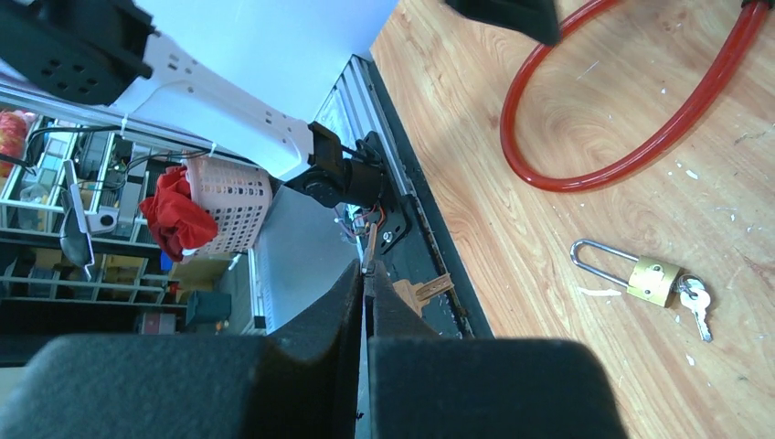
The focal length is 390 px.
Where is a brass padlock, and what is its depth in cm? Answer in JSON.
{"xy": [654, 273], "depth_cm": 27.0}
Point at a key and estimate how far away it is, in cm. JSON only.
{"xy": [695, 297], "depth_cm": 25.4}
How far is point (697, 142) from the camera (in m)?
0.272
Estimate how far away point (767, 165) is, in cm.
24.2
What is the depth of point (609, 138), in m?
0.324
